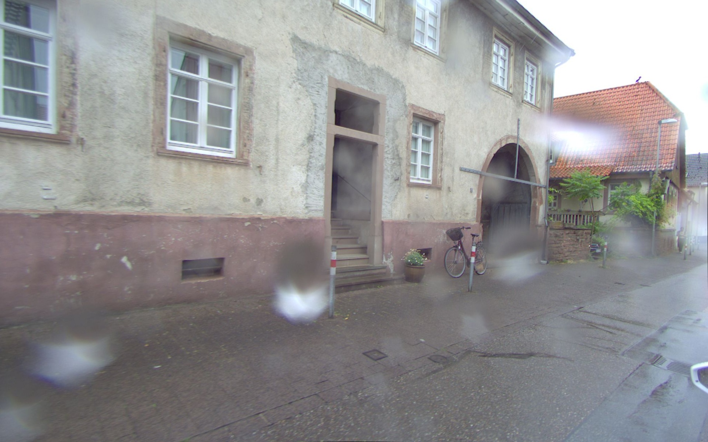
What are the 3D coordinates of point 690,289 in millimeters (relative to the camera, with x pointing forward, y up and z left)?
(8645, -1512, -7941)

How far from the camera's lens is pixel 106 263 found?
4.37 m

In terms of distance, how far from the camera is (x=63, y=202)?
13.6 ft

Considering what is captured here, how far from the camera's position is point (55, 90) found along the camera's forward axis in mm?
4059

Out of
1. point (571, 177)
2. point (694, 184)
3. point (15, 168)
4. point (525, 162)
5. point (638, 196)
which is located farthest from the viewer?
point (694, 184)

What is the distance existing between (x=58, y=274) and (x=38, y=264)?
214mm

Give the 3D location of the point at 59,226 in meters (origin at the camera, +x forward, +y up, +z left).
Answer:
(4.06, -0.03, 3.32)

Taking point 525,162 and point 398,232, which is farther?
point 525,162

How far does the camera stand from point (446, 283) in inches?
288

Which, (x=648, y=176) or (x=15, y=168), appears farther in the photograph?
(x=648, y=176)

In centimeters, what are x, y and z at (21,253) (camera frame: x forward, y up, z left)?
(389, -31, 358)

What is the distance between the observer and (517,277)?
28.4 ft

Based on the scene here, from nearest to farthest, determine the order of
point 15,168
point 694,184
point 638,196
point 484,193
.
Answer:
point 15,168 → point 484,193 → point 638,196 → point 694,184

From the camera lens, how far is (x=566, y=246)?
1398 centimetres

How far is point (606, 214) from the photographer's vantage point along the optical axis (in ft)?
65.9

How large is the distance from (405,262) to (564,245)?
367 inches

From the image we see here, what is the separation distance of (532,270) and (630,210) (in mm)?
10142

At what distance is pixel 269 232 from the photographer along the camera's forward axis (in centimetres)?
576

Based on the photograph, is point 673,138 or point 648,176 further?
point 673,138

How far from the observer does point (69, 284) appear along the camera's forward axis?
4157mm

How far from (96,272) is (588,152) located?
79.3 ft

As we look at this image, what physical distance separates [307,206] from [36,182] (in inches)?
140

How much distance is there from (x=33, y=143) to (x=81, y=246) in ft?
3.82
